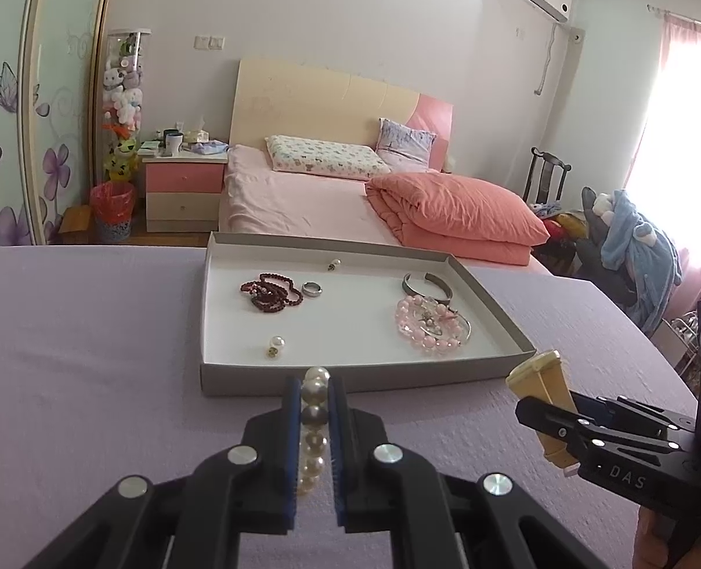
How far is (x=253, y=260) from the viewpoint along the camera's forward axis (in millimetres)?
406

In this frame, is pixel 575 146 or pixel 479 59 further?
pixel 575 146

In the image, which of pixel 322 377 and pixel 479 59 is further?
pixel 479 59

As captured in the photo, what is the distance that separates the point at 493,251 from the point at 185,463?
55.59 inches

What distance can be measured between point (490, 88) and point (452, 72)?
386 mm

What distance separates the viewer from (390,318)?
383mm

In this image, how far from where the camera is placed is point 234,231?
1.254m

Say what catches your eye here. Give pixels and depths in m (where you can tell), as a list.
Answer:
- white pearl bracelet (314, 431)
- wristwatch (542, 385): 0.189 m
- grey tray (362, 376): 0.269 m

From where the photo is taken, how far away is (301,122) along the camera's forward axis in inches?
78.95

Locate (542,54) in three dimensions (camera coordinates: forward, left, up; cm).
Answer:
(225.6, -169.8, 197.0)

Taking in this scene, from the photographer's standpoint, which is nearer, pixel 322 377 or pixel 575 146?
pixel 322 377

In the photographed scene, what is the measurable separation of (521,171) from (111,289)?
3.306 meters

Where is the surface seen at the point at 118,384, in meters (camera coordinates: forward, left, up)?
(0.220, 0.174, -0.075)

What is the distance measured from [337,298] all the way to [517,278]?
371 mm

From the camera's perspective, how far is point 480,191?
4.537ft

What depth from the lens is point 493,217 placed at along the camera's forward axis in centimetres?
132.0

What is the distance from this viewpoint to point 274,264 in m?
0.409

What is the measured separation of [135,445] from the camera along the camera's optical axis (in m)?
0.186
